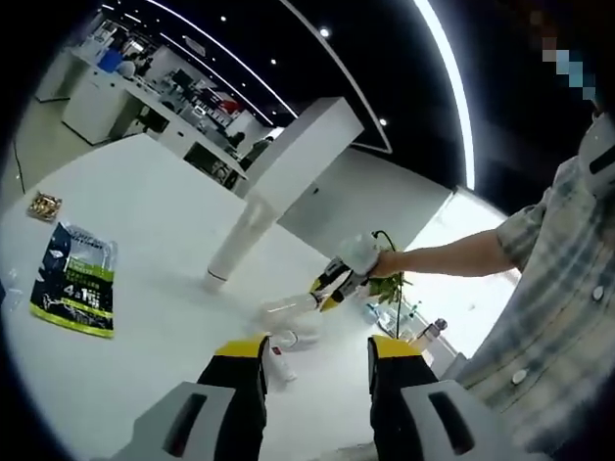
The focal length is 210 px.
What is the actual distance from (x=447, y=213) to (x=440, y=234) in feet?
1.058

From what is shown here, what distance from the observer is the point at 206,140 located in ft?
8.062

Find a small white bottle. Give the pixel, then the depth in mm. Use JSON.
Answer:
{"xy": [284, 368], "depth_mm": 252}

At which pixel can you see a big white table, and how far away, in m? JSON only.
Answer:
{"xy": [160, 209], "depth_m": 0.387}

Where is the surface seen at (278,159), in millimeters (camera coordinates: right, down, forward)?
(-392, -963, 2657)

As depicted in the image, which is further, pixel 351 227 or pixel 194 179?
pixel 351 227

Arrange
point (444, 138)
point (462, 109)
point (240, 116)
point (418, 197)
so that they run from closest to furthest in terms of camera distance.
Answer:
point (462, 109), point (444, 138), point (418, 197), point (240, 116)

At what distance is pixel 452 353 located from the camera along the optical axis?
1470 mm

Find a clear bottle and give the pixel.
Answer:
(287, 305)

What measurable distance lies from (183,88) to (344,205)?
481.5cm

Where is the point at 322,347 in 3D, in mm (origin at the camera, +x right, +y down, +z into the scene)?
(33, 270, 421)

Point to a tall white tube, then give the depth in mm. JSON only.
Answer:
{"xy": [237, 239], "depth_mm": 309}

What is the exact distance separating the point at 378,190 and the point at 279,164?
1544 mm

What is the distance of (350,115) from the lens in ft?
8.915

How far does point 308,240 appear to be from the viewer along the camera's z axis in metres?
3.374

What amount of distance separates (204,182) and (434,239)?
254.0cm

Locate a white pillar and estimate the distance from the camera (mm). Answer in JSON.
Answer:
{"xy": [301, 152], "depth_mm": 2745}

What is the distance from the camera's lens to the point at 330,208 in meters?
3.417

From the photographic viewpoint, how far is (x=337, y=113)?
2.619m

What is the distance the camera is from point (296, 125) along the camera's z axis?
2841mm

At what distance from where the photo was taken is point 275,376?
9.97 inches
